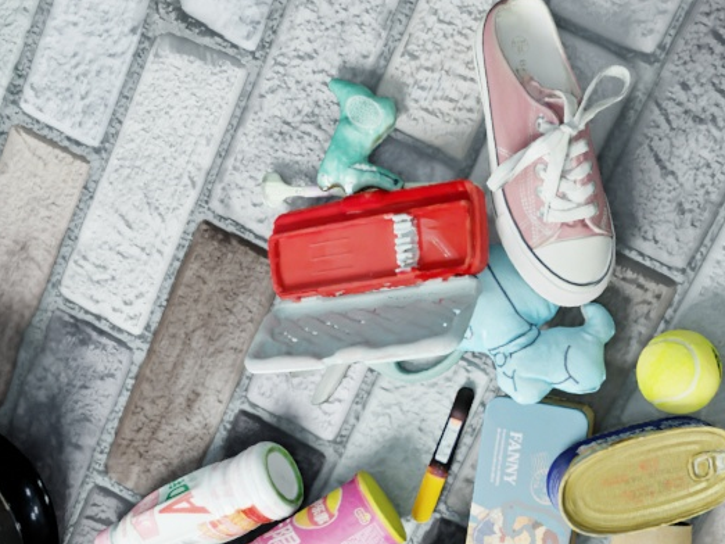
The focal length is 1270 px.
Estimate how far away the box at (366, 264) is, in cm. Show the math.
Edges: (268, 260), (487, 260)
True size ≈ 17.4 cm
Size in the image = 487 − 268 = 219 px
Distance from the camera = focal length × true size ÷ size in the image = 1270 × 17.4 ÷ 219 = 100.9 cm
